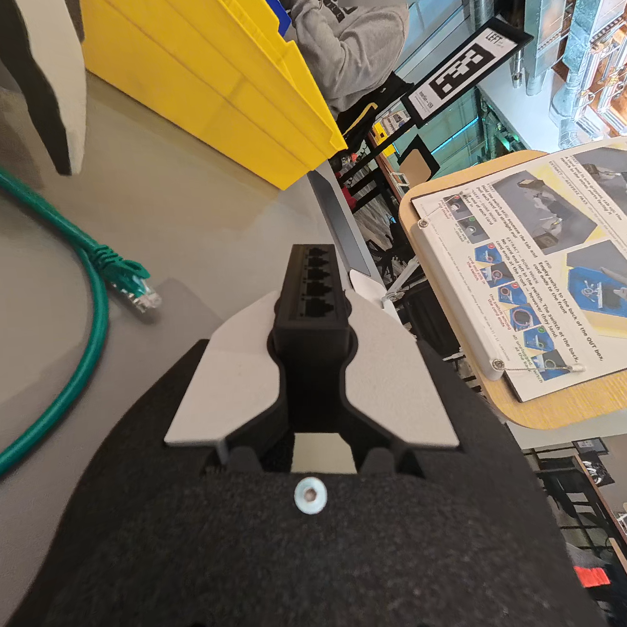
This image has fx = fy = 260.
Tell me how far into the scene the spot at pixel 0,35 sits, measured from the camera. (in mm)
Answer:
100 mm
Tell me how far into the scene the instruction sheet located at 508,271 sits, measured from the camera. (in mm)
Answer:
323 mm
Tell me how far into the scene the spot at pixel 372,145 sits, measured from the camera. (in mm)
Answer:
2507 mm
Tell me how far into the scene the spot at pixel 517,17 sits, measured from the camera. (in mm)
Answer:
4108 mm
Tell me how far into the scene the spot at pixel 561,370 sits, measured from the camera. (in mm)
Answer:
286 mm
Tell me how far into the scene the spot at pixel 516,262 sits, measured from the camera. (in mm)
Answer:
325 mm
